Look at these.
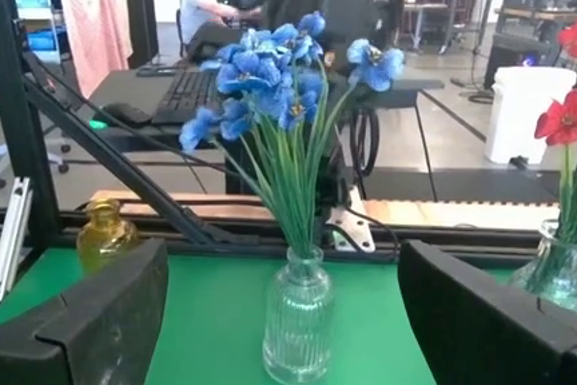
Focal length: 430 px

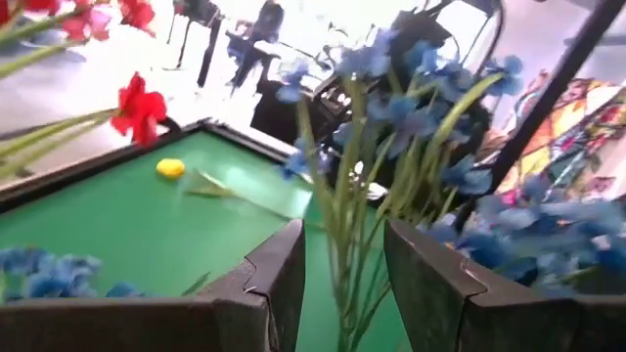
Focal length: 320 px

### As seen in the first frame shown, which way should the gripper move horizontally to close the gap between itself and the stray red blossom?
Right

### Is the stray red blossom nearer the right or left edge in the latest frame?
Left

